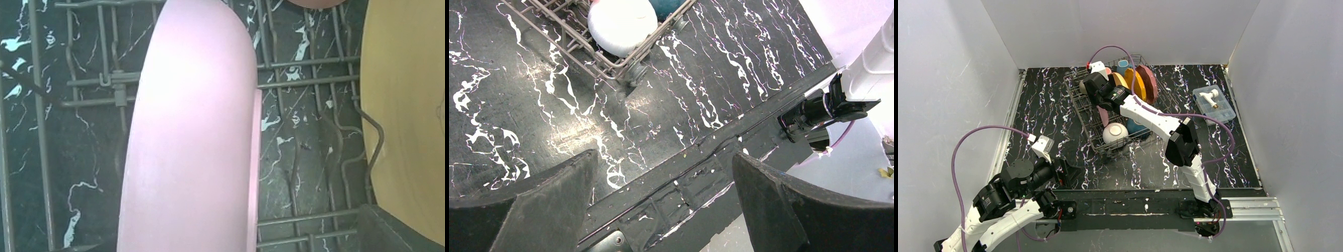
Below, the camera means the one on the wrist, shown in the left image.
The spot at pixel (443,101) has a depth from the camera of 9.5 inches.
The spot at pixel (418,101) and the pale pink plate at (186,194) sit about 8.6 inches from each other.
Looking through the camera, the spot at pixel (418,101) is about 10.5 inches away.
